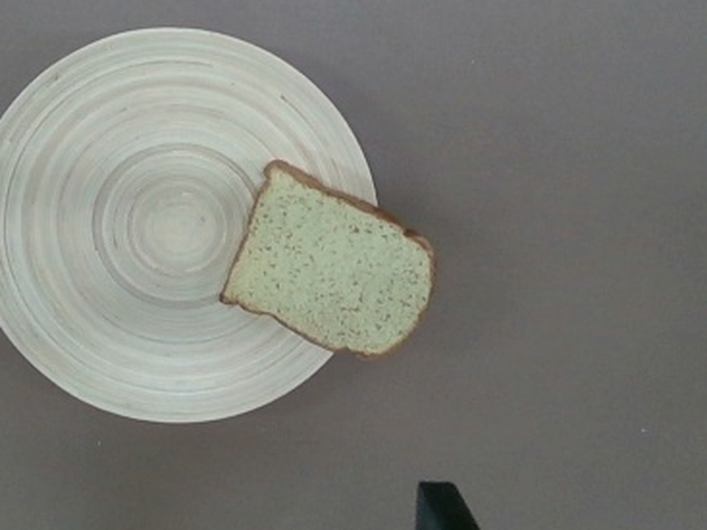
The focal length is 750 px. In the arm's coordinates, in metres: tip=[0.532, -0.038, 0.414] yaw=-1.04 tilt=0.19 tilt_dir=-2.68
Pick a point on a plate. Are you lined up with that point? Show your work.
Plate: pixel (118, 180)
Where the gripper would land: (239, 148)
Offset right in the picture ≈ -0.092 m
Offset up in the picture ≈ -0.024 m
Picture right, in the arm's axes = (cos(yaw), sin(yaw)) = (cos(-1.04), sin(-1.04)) = (0.506, -0.862)
Picture up, in the arm's axes = (-sin(yaw), cos(yaw)) = (0.862, 0.506)
Move = offset right × picture right + offset up × picture up = -0.092 × (0.506, -0.862) + (-0.024) × (0.862, 0.506) = (-0.067, 0.067) m
Goal = tip + move = (0.532, -0.038) + (-0.067, 0.067) = (0.465, 0.029) m
Distance to move = √((-0.067)² + 0.067²) = 0.095 m
Lined up (within 0.02 m)? 0.095 ≥ 0.02, so no
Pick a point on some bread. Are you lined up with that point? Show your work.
Bread: pixel (324, 263)
Where the gripper would land: (239, 148)
Offset right in the picture ≈ 0.060 m
Offset up in the picture ≈ -0.078 m
Picture right, in the arm's axes = (cos(yaw), sin(yaw)) = (cos(-1.04), sin(-1.04)) = (0.506, -0.862)
Picture up, in the arm's axes = (-sin(yaw), cos(yaw)) = (0.862, 0.506)
Move = offset right × picture right + offset up × picture up = 0.060 × (0.506, -0.862) + (-0.078) × (0.862, 0.506) = (-0.037, -0.091) m
Goal = tip + move = (0.532, -0.038) + (-0.037, -0.091) = (0.495, -0.129) m
Distance to move = √((-0.037)² + (-0.091)²) = 0.098 m
Lined up (within 0.02 m)? 0.098 ≥ 0.02, so no
